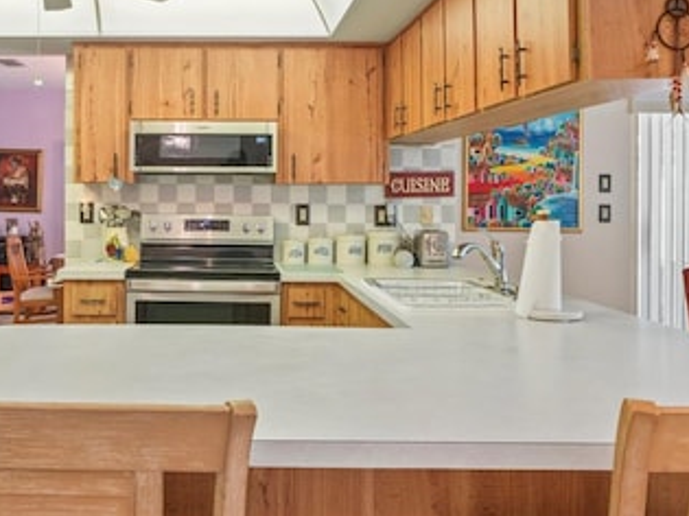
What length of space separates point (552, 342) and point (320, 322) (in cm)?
192

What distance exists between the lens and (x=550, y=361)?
178 centimetres

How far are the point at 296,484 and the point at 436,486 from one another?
265 mm

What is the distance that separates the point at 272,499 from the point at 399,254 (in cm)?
292

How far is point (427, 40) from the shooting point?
3.36 metres

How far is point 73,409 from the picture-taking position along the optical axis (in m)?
0.79

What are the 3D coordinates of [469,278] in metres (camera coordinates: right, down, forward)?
(0.58, 0.09, 3.71)

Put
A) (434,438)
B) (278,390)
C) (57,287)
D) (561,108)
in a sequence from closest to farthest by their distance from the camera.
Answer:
(434,438), (278,390), (561,108), (57,287)

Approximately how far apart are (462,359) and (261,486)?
586mm

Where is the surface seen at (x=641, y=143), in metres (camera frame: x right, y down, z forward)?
(2.06, -0.83, 5.52)

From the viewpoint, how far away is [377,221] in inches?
178

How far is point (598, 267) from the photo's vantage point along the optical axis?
551cm

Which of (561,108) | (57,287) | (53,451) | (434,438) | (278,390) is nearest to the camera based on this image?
(53,451)

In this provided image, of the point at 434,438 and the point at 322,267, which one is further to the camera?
the point at 322,267

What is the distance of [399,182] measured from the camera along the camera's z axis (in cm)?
452

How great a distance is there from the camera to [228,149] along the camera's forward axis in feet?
13.1

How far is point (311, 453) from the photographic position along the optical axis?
113cm

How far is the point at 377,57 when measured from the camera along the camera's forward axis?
4208 millimetres

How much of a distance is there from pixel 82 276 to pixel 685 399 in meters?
2.99

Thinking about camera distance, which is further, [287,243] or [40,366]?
[287,243]

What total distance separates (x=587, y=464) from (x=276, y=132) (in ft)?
10.3

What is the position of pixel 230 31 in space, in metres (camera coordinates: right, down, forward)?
(-0.64, -1.28, 3.95)
